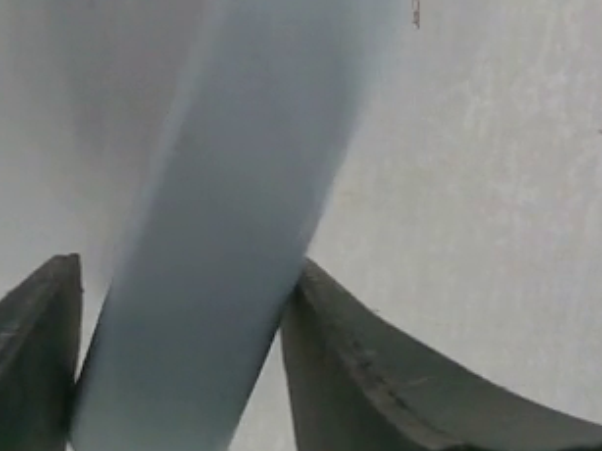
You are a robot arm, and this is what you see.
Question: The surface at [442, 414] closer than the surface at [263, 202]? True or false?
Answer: True

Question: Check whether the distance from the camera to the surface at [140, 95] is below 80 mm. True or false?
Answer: False

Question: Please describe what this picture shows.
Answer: The picture shows a blurred, long blue-grey object between two dark gripper fingers, against a pale, faintly marked surface.

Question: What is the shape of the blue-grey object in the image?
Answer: Long, straight and bar-like

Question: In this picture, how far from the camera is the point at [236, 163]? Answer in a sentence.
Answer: The depth of the point at [236, 163] is 126 mm.

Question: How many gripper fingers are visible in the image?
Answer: Two gripper fingers

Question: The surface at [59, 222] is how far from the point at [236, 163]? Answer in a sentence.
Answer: In the real scene, the point at [236, 163] and the surface at [59, 222] are separated by 60 mm, point to point.

